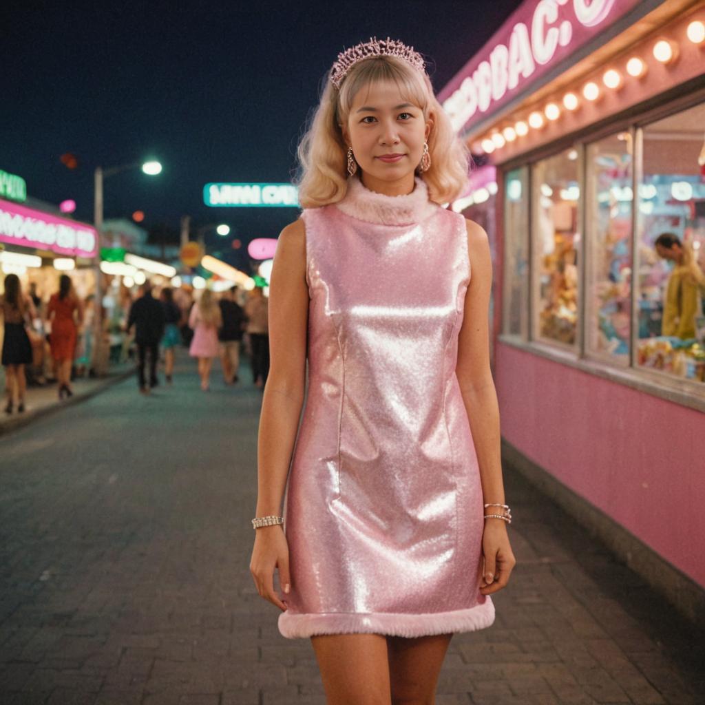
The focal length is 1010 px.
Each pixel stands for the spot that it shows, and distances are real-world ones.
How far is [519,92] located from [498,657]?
188 inches

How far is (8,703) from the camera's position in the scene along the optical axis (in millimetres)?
4020

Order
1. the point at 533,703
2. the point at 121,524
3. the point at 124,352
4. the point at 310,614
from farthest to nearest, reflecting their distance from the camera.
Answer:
the point at 124,352
the point at 121,524
the point at 533,703
the point at 310,614

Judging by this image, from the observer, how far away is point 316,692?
416cm

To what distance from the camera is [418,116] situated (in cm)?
242

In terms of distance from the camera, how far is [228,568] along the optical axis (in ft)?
19.9

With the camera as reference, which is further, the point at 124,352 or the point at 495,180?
the point at 124,352

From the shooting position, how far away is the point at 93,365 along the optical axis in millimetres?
21188

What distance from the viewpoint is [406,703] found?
2408 millimetres

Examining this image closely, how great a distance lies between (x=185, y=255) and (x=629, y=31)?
27278 millimetres

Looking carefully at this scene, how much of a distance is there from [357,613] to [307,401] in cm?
49

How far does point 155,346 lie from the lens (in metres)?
17.5

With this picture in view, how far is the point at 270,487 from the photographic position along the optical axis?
7.55ft

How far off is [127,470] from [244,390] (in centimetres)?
880

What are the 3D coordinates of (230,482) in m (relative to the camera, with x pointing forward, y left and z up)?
(8.88, 1.07, -1.14)

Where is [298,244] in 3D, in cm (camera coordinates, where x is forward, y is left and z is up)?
(237, 13, 25)

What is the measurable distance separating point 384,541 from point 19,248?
17.6 m

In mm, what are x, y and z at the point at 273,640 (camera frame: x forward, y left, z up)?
(4789, 372, -1360)

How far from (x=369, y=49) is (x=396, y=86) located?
257mm

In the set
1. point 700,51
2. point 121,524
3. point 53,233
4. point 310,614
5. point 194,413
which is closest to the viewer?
point 310,614

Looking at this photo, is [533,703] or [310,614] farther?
[533,703]

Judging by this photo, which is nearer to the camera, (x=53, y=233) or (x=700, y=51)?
(x=700, y=51)

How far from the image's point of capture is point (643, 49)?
5953 mm
